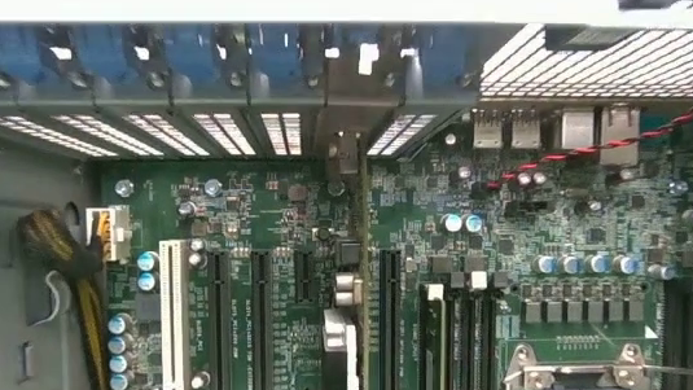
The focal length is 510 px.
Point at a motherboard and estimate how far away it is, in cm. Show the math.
Pixel: (488, 302)
Edge pixels: (112, 318), (667, 318)
Apparent size = 667 - 112 = 555 px
Real size: about 27.5 cm
Depth = focal length * real size / apparent size = 510 * 27.5 / 555 = 25.3 cm
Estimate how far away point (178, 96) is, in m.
0.135
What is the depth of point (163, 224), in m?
0.244
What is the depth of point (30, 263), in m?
0.192
